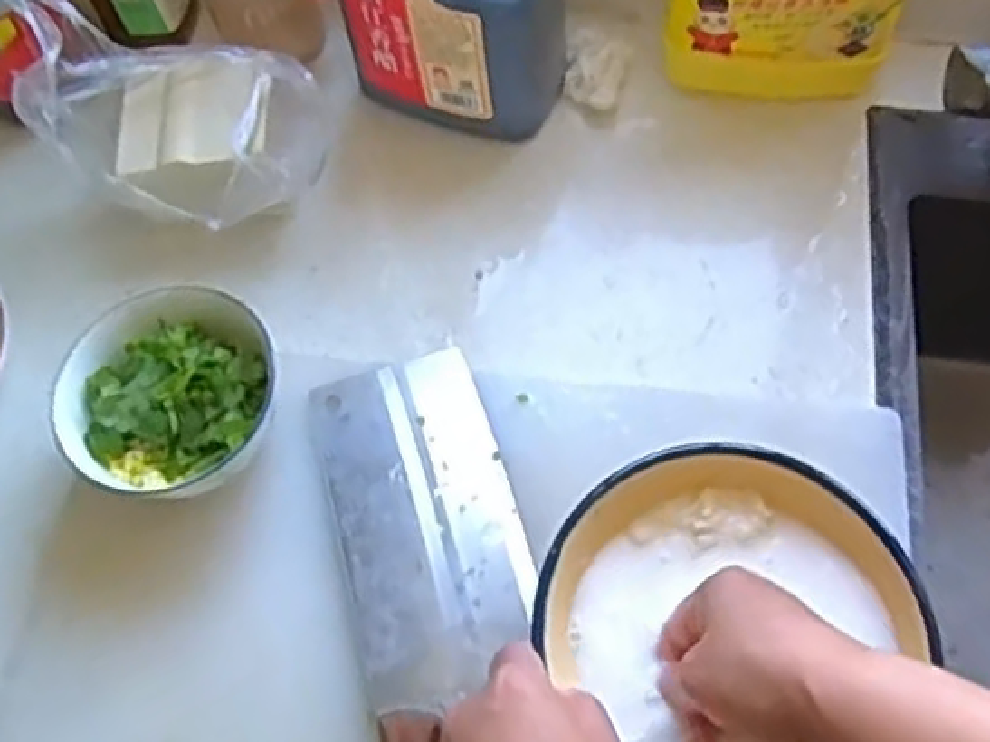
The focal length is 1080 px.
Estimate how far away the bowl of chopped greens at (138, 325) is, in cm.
58.7
